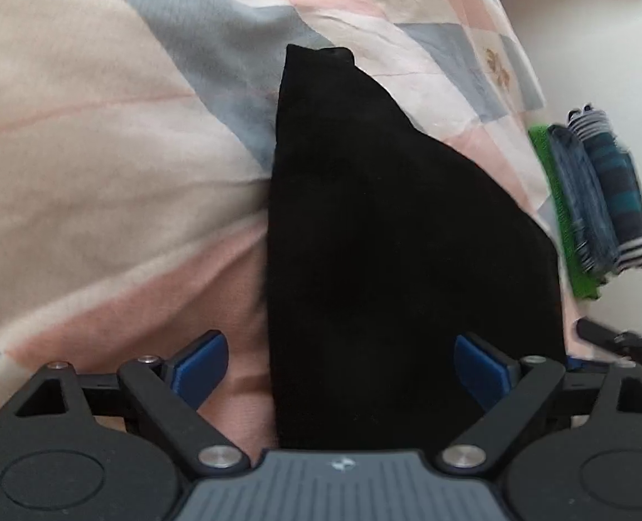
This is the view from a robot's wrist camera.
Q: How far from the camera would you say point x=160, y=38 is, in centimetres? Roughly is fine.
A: 14
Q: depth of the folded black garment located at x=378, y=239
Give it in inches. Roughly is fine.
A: 7
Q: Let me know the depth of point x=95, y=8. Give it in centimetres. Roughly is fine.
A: 12
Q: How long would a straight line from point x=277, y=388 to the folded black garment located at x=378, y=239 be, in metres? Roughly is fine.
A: 0.07
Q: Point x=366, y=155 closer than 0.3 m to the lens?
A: yes
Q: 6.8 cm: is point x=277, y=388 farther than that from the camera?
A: yes
